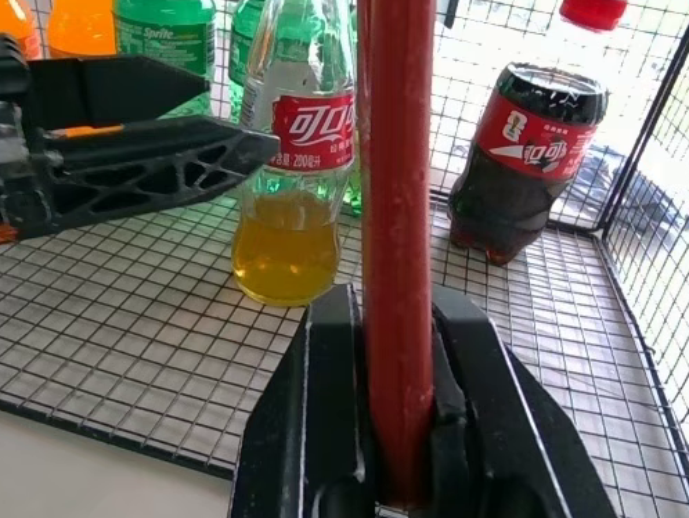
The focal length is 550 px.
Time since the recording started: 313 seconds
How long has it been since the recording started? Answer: 313 seconds
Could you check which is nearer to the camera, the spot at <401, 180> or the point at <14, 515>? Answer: the spot at <401, 180>
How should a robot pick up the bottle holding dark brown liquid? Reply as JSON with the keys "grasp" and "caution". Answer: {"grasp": "Close the gripper around the body of the bottle and lift it straight up.", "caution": "Use a gentle grip and avoid knocking the wire mesh or the other bottles."}
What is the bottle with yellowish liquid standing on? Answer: It is standing on a black wire mesh surface.
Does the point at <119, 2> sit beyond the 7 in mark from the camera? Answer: yes
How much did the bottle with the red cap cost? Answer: Can't tell from the photo.
